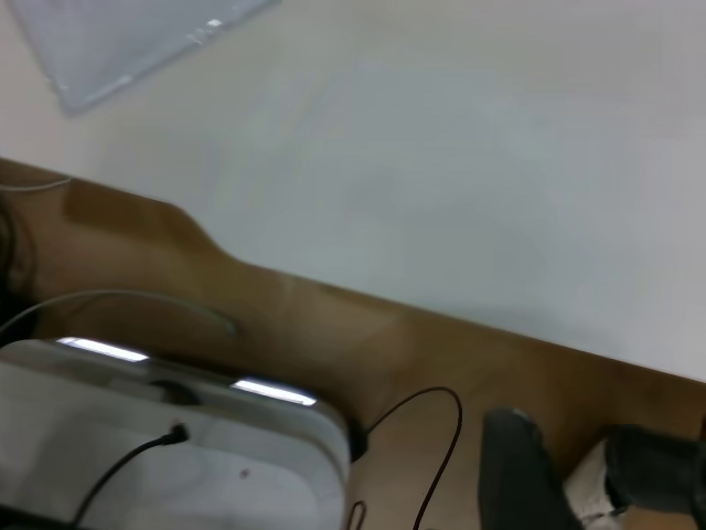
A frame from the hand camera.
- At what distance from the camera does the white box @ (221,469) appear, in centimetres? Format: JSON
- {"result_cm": 48}
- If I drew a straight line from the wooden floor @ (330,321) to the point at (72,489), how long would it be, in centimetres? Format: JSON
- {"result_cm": 23}
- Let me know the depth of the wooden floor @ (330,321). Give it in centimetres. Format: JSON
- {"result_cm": 56}
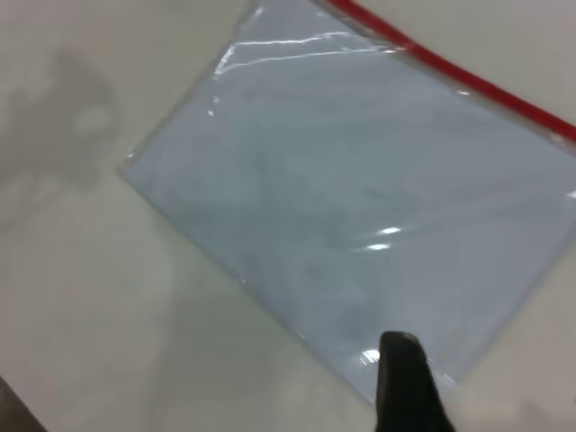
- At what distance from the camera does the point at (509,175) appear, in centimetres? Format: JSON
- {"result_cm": 35}
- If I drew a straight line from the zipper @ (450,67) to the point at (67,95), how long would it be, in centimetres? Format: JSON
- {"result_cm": 32}
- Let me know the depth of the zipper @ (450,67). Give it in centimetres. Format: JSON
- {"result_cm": 39}
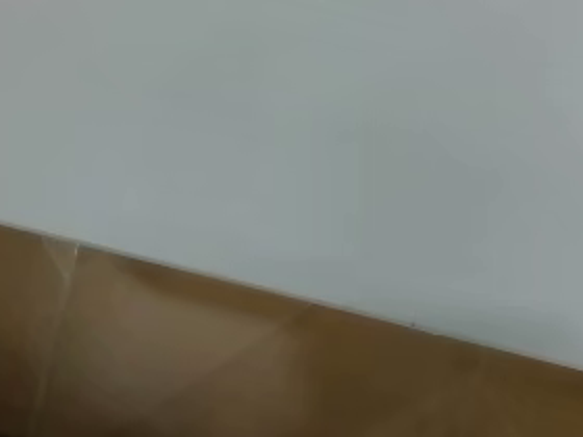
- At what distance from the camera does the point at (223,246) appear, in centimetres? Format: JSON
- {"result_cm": 38}
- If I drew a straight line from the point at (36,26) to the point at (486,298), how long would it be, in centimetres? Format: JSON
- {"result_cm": 16}
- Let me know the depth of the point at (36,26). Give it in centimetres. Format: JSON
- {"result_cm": 38}
